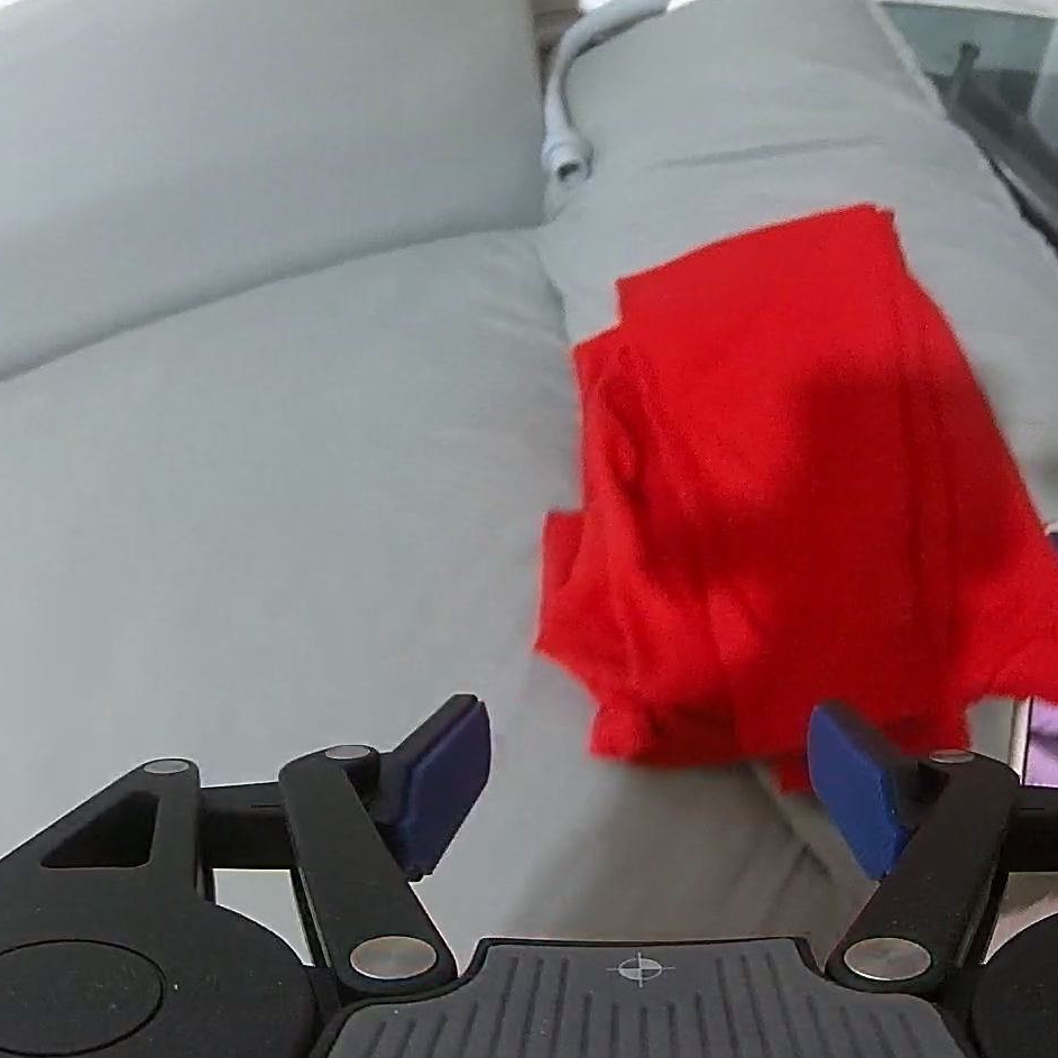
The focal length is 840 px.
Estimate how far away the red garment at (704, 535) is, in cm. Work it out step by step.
Actual size ≈ 23.5 cm
Edges: (543, 586), (1003, 443)
Apparent size = √((1003 - 543)² + (586 - 443)²) = 482 px
Distance from the camera = focal length · actual size / apparent size = 840 · 23.5 / 482 = 41.0 cm
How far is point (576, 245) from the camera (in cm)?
55.6
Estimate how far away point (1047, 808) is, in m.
0.09
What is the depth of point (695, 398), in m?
0.41
